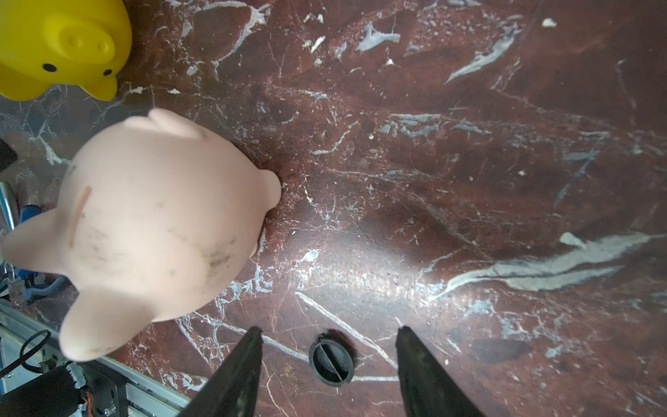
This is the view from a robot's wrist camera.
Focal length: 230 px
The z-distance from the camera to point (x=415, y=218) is 15 centimeters.
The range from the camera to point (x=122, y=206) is 10 centimeters.
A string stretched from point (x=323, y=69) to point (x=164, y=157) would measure 11 centimeters.
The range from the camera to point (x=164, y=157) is 11 centimeters.
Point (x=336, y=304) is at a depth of 18 centimeters.
